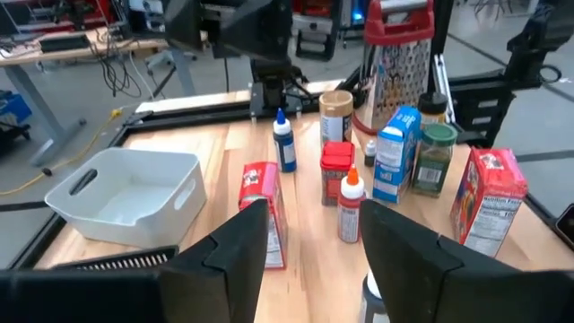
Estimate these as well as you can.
Input: How far past the fingertips, in the pointing direction, is the small red box at column 337, row 156?
Output: Approximately 30.4 centimeters.
Input: What's the lateral misalignment of the small red box at column 337, row 156 relative to the jaws?
Output: Right 5.9 centimeters.
